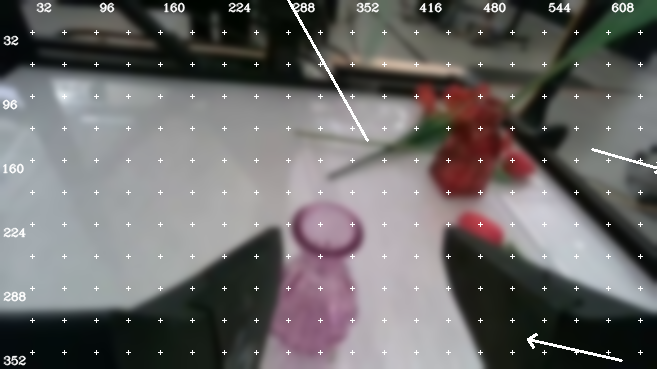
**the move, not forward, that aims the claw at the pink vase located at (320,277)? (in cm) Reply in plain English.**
Approximately 1.7 cm to the left and 5.7 cm down.

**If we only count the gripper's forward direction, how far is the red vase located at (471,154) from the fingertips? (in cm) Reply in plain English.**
The red vase located at (471,154) is 26.2 cm ahead.

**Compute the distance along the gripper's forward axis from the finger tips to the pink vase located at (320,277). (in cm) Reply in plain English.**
That'd be 6.0 cm.

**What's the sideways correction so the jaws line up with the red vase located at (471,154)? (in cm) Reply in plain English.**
Just about 14.3 cm to the right.

